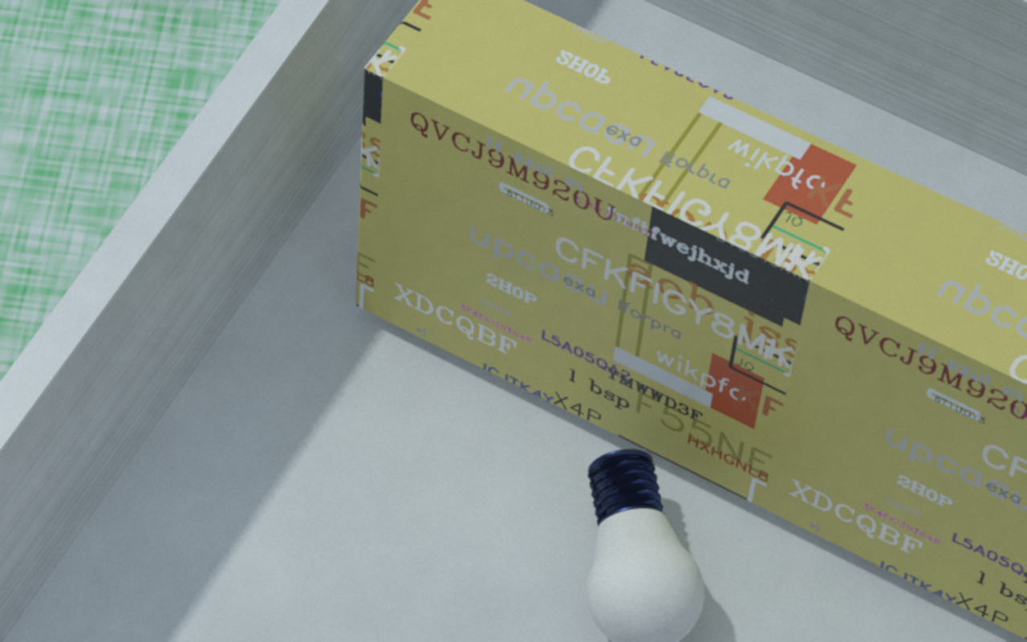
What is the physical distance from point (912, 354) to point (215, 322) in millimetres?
193

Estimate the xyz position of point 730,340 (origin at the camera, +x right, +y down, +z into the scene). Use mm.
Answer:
(51, 5, 794)

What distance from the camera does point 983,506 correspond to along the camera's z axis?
2.589 ft

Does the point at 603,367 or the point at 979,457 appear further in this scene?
the point at 603,367

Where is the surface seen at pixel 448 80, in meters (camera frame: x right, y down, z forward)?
(-0.015, -0.056, 0.792)

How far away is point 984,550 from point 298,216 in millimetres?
203

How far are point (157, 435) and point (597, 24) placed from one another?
0.168m

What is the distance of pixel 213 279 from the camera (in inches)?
33.32

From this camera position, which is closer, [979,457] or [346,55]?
[979,457]

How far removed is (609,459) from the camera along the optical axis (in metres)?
0.826

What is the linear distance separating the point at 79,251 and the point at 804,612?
21.3 centimetres

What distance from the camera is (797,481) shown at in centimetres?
82.0

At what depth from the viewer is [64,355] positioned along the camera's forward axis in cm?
78.3

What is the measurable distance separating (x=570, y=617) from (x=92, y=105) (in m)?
0.198

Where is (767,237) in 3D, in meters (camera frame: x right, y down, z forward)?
(0.058, -0.019, 0.770)

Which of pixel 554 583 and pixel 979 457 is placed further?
pixel 554 583

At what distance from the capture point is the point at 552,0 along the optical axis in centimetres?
92.0

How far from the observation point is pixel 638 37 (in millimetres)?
913

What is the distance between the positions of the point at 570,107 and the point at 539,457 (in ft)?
0.339

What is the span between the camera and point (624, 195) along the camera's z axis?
2.545ft

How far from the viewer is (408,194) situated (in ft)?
2.689
